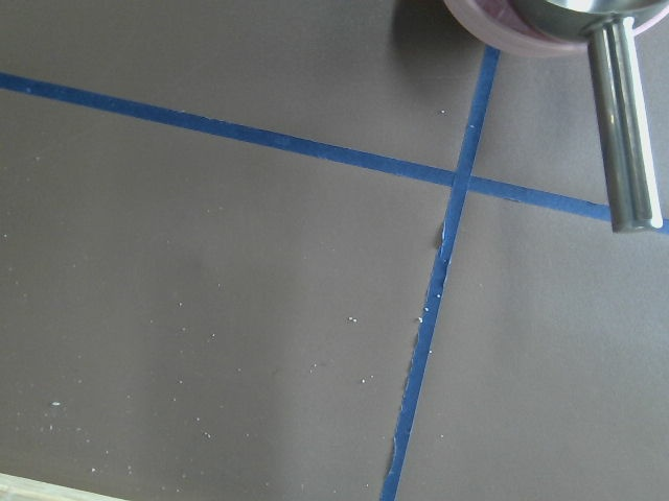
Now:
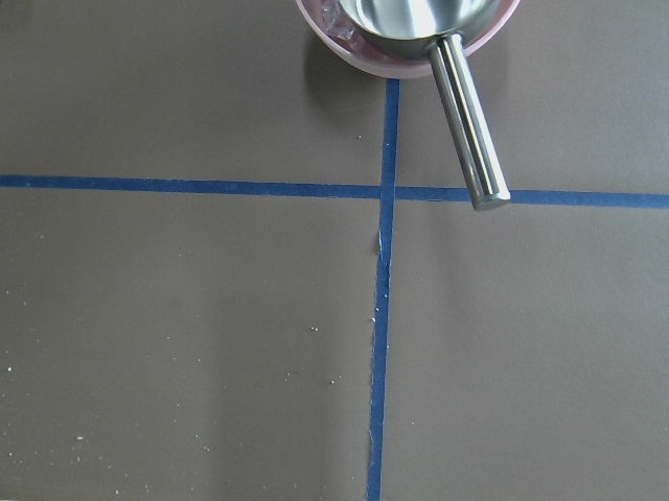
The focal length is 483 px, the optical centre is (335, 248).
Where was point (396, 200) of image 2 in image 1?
[469, 192]
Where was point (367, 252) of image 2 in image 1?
[427, 244]
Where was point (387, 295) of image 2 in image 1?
[439, 296]
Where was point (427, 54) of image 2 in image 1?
[586, 35]
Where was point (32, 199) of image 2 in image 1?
[31, 110]
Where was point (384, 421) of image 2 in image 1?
[412, 430]
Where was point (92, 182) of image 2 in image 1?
[112, 103]
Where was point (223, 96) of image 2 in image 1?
[290, 30]
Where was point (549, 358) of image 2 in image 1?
[597, 388]
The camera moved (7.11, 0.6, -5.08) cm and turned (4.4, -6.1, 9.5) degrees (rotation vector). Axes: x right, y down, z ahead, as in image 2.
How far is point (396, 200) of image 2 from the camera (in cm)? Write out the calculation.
In image 1: (469, 192)
Lens distortion: small
With the camera's turn undone = (469, 192) rotated by (-4.4, 6.1, -9.5) degrees = (516, 202)
Shift in x = 516 - 396 = 120 px
Pixels from centre = 516 - 335 = 181 px
Depth = (focal length × move right - pixels from centre × move ahead) / shift = (483 × 7.11 - 181 × (-5.08)) / 120 = (3434.13 - (-919.48)) / 120 = 4353.61 / 120 = 36.3 cm
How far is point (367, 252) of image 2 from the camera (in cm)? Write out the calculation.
In image 1: (427, 244)
Lens distortion: small
With the camera's turn undone = (427, 244) rotated by (-4.4, 6.1, -9.5) degrees = (483, 261)
Shift in x = 483 - 367 = 116 px
Pixels from centre = 483 - 335 = 148 px
Depth = (focal length × move right - pixels from centre × move ahead) / shift = (483 × 7.11 - 148 × (-5.08)) / 116 = (3434.13 - (-751.84)) / 116 = 4185.97 / 116 = 36.1 cm
